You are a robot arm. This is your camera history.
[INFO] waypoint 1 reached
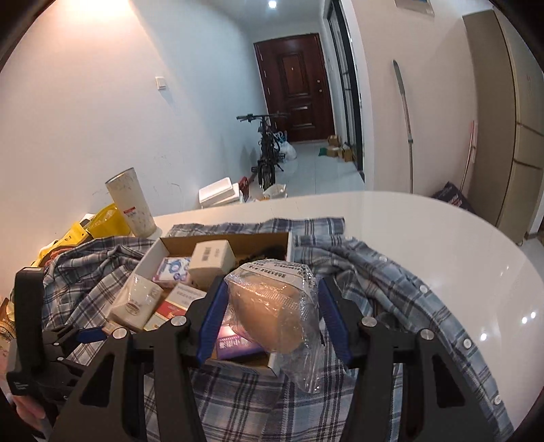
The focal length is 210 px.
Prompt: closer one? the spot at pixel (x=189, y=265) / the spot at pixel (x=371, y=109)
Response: the spot at pixel (x=189, y=265)

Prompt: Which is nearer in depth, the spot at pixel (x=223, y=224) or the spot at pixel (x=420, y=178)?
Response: the spot at pixel (x=223, y=224)

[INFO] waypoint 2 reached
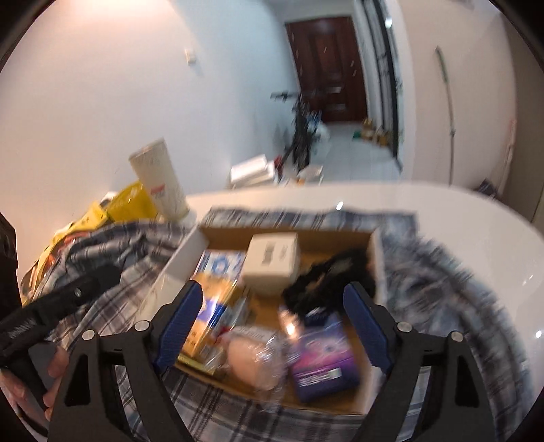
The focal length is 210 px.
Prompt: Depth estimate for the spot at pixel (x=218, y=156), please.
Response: 50 inches

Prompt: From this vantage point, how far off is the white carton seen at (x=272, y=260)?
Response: 8 inches

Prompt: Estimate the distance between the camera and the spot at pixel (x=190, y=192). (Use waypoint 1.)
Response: 54 inches

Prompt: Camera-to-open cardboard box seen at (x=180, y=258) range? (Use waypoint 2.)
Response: 10 inches

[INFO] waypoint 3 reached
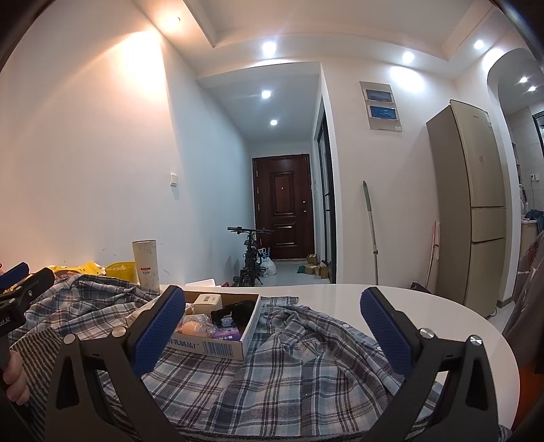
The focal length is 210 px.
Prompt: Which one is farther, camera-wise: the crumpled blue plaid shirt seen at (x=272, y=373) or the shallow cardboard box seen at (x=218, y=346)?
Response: the shallow cardboard box

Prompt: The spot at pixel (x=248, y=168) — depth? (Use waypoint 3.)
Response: 157 inches

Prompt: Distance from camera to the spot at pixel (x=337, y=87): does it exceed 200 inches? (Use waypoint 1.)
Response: no

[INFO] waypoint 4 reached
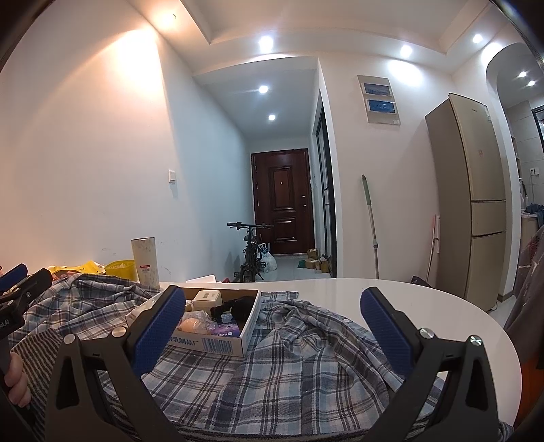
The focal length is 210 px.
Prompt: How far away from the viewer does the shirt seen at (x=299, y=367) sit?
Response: 9 inches

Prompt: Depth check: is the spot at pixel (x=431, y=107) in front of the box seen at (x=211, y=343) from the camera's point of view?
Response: no

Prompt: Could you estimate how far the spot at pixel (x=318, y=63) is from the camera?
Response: 59 inches

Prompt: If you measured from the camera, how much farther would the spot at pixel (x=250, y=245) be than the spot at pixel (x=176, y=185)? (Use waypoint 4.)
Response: 44 inches

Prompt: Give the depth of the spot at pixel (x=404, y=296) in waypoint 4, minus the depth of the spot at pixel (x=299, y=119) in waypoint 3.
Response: -101 inches

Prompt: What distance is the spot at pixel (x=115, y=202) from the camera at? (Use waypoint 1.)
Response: 15 inches

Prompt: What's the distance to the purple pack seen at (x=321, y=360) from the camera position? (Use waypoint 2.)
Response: 5 inches

